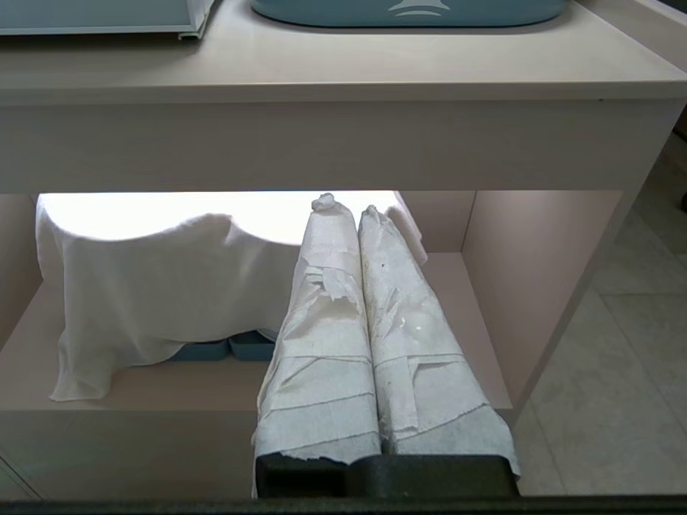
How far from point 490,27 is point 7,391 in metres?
0.806

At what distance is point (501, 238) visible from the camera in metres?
0.746

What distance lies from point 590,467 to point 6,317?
3.892ft

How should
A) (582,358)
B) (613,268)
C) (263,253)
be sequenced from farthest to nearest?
(613,268)
(582,358)
(263,253)

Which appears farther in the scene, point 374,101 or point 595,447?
point 595,447

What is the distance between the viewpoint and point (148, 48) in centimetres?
40.6

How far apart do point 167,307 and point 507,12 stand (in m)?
0.538

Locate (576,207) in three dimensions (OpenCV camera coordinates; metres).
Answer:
(0.254, -0.055, 0.540)

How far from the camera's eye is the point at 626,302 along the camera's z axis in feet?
4.585

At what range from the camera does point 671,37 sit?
0.402 m

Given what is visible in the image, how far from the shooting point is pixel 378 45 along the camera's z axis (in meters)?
0.422

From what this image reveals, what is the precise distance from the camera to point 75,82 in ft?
1.167

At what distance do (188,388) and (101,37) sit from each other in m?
0.491

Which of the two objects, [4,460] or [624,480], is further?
[624,480]

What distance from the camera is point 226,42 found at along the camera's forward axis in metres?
0.420

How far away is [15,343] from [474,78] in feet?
2.601

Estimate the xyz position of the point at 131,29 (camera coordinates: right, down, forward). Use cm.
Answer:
(-18.0, -19.3, 39.3)

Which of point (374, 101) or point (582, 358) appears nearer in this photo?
point (374, 101)

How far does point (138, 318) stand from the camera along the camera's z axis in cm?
65.9

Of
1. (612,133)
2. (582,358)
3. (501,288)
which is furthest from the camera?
(582,358)

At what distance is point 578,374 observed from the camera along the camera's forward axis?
1.220 m

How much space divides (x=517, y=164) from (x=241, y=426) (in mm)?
541

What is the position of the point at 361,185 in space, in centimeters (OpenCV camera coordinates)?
(1.6, -6.5, 43.1)
